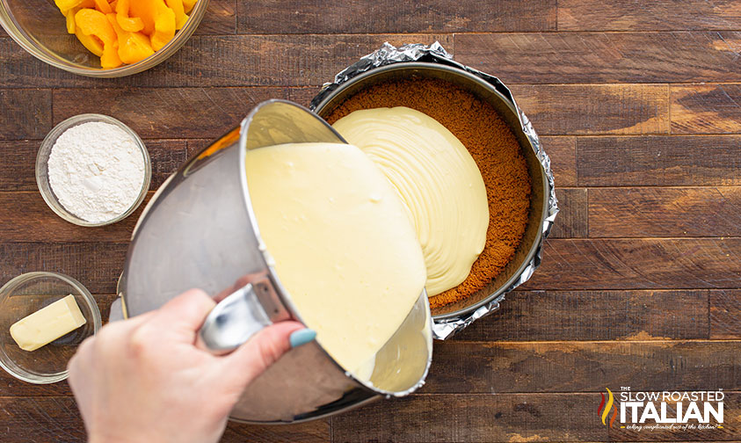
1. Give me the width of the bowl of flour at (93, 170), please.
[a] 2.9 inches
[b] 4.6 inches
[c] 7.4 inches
b
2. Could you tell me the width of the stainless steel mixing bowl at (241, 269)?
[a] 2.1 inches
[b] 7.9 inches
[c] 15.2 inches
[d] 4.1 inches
b
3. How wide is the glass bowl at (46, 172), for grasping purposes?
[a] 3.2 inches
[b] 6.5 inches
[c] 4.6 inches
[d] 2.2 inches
c
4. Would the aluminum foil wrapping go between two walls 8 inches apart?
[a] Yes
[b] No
b
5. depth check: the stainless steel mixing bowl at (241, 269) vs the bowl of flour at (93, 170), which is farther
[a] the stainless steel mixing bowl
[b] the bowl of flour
b
